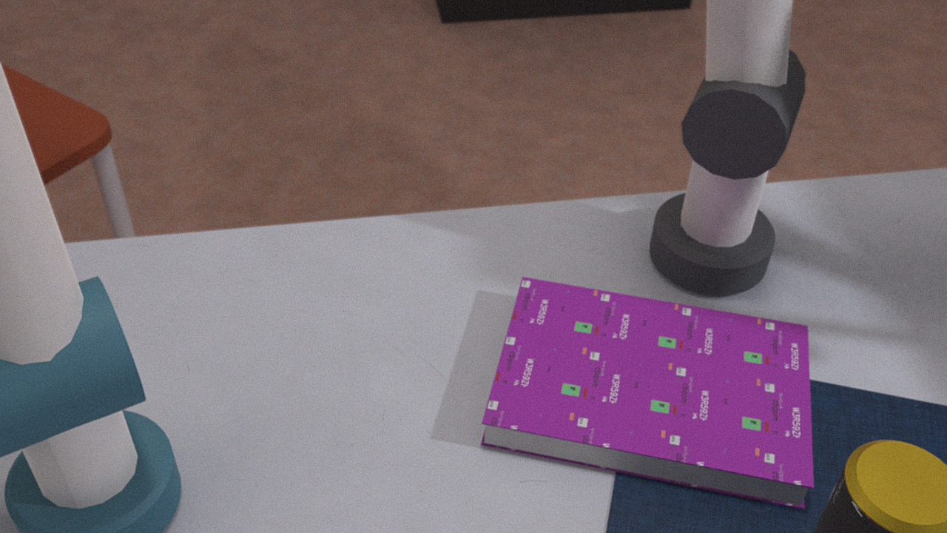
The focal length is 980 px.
Distance of the surface at (x=823, y=75) from the lens? Answer in a sentence. In this image, the depth of the surface at (x=823, y=75) is roughly 224.2cm.
Need to know if the book seen at (x=655, y=391) is further from the camera than the surface at (x=106, y=115). Reply YES or NO. NO
What is the distance between the camera and the surface at (x=884, y=474)? Answer in a sentence. The surface at (x=884, y=474) appears at a camera distance of 44.6cm.
Find the distance between the surface at (x=495, y=92) and the camera. Answer in a sentence. From where the picture was taken, the surface at (x=495, y=92) is about 215.5cm away.
what is distance of the surface at (x=122, y=396) to the camera
Answer in a sentence. From the viewpoint of this photo, the surface at (x=122, y=396) is 49.1cm away.
